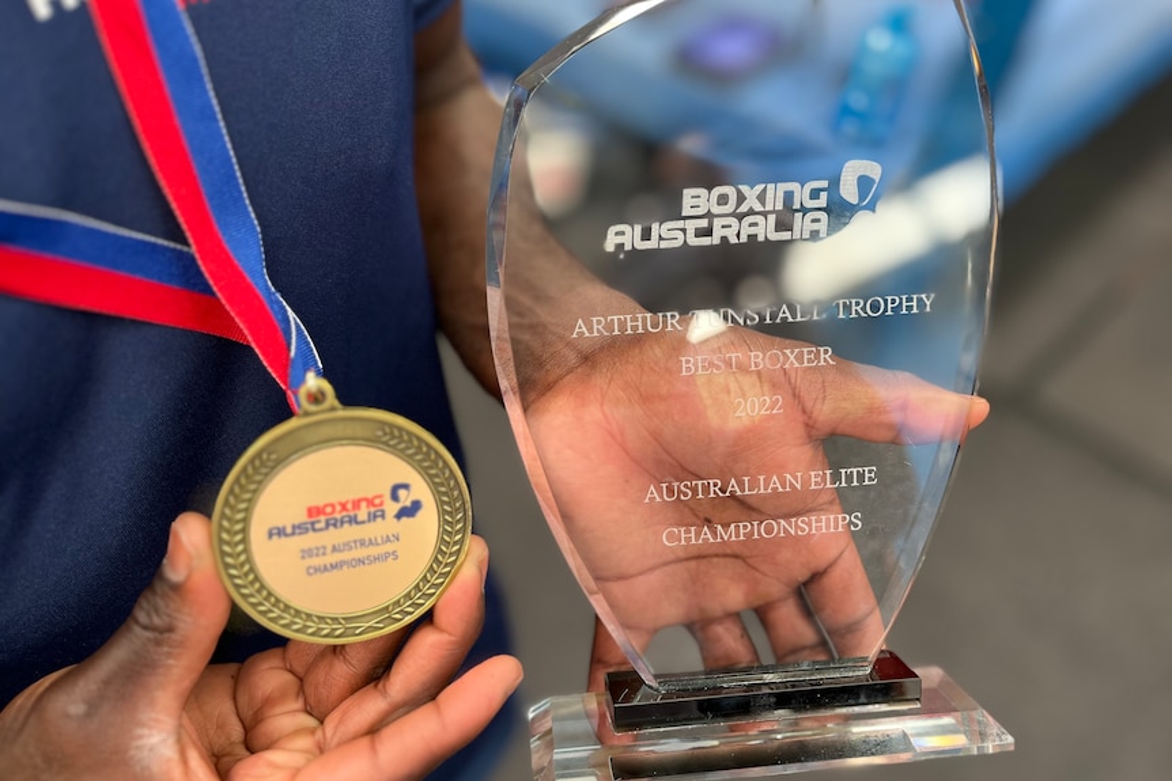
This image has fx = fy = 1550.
<question>Depth-wise, how much farther is pixel (472, 300) than the gold medal at (340, 522) in inches?</question>
<answer>6.9</answer>
<question>Depth-wise, how much farther is pixel (749, 613) than pixel (418, 533) in inches?</question>
<answer>3.3</answer>
<question>Tell me the distance between the camera and the medal center label at (344, 530). Give it in inches.</question>
<answer>15.8</answer>
<question>Checking: how far is pixel (850, 352) from my camera right now in inches?</question>
<answer>18.0</answer>
<question>Length of the straight line joining the gold medal at (340, 522) and the medal center label at (344, 530) in inches?</question>
<answer>0.1</answer>
<question>How far is pixel (418, 533) to pixel (472, 300) in inches?</question>
<answer>7.2</answer>
